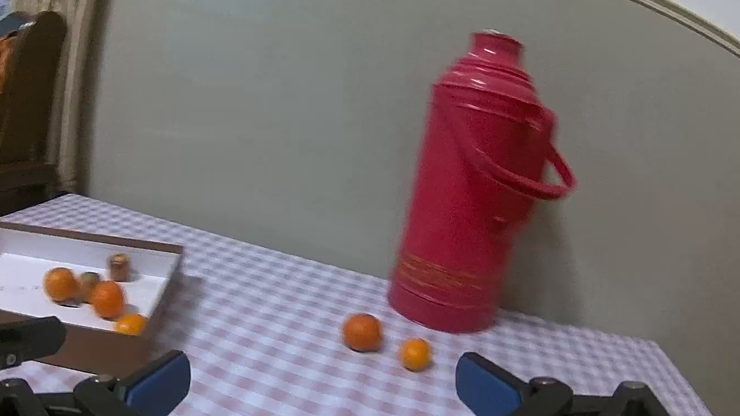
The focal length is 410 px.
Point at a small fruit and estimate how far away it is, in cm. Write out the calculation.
Pixel: (363, 332)
Edge pixels: (342, 332), (381, 332)
Apparent span = 381 − 342 = 39 px
Physical span ≈ 4.0 cm
Distance = focal length × physical span / apparent span = 410 × 4.0 / 39 = 42.1 cm
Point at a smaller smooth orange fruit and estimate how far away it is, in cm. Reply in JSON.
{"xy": [415, 355], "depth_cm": 39.1}
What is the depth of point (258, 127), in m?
0.661
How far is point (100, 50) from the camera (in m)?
0.719
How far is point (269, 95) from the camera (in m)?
0.641
